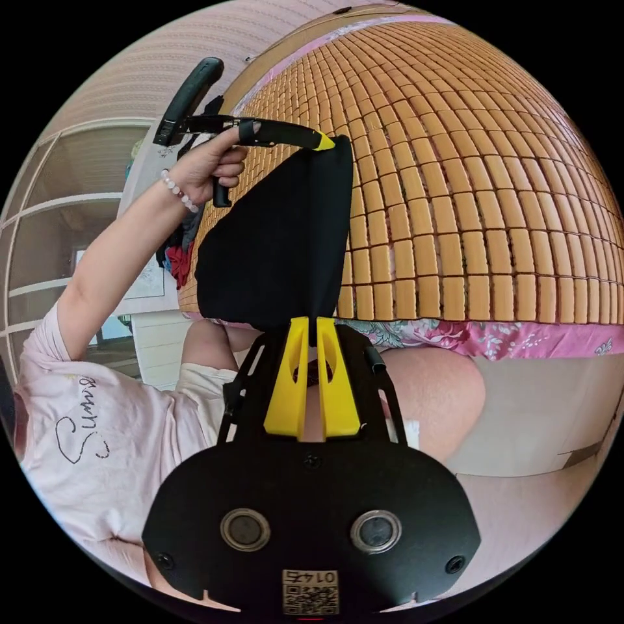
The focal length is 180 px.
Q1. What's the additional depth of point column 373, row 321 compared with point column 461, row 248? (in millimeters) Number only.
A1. 98

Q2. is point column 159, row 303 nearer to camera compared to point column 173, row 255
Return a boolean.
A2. false

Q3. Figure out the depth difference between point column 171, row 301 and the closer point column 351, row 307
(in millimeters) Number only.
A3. 1122

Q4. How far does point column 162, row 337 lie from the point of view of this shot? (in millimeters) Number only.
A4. 1529

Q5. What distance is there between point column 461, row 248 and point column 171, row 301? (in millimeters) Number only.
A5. 1934

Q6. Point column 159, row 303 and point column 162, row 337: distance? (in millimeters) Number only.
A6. 429

